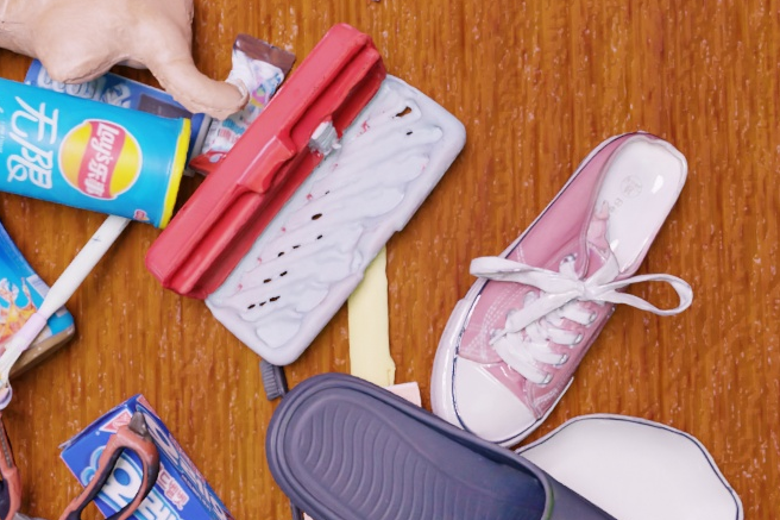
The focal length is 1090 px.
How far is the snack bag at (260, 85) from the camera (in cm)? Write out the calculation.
Edges: (259, 39), (205, 174)
Actual size parallel to the image plane ≈ 9.7 cm
Size in pixels = √((259 − 205)² + (174 − 39)²) = 145 px
Depth = focal length × actual size ÷ size in pixels = 1090 × 9.7 ÷ 145 = 72.9 cm
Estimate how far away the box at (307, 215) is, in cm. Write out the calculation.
Edges: (406, 82), (214, 317)
Actual size parallel to the image plane ≈ 19.0 cm
Size in pixels = √((406 − 214)² + (317 − 82)²) = 303 px
Depth = focal length × actual size ÷ size in pixels = 1090 × 19.0 ÷ 303 = 68.3 cm
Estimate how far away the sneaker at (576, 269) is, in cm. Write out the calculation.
Edges: (431, 405), (688, 169)
Actual size parallel to the image plane ≈ 22.0 cm
Size in pixels = √((688 − 431)² + (405 − 169)²) = 349 px
Depth = focal length × actual size ÷ size in pixels = 1090 × 22.0 ÷ 349 = 68.7 cm
